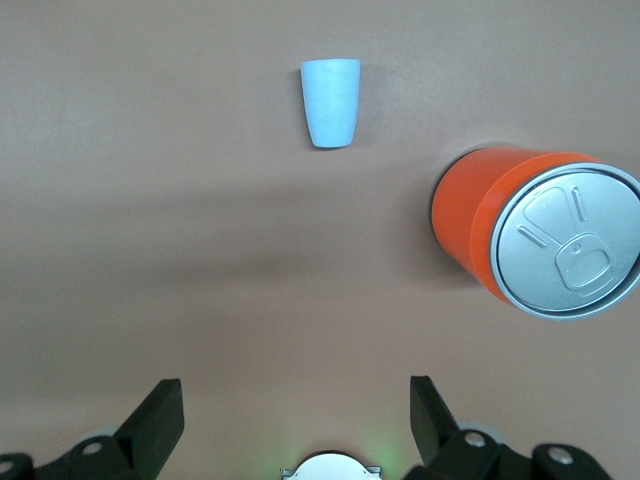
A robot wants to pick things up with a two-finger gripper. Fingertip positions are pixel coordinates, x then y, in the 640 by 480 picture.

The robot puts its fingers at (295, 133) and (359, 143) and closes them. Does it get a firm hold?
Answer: No

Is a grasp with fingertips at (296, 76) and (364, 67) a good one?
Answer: Yes

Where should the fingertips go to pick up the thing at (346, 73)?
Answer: [[295, 77], [364, 87]]

